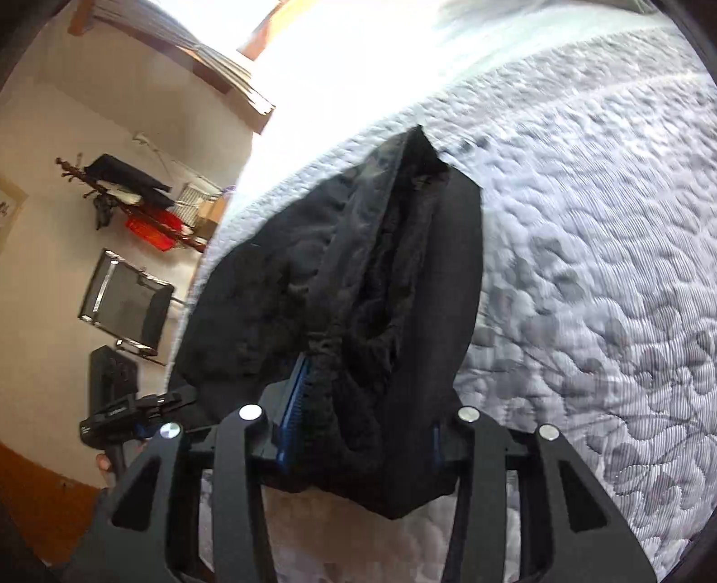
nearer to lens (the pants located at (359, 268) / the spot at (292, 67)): the pants located at (359, 268)
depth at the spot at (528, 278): 5.1 in
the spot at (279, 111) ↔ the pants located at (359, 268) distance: 51.8 in
